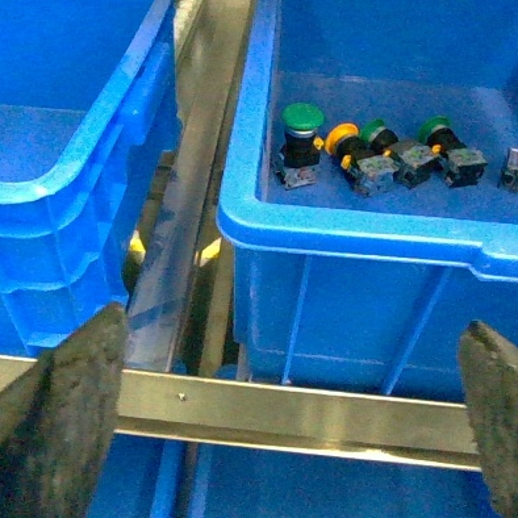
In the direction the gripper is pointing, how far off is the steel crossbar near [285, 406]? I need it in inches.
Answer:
It's 6.2 inches.
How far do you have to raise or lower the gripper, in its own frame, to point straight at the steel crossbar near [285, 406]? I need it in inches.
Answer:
Move 8.5 inches down.
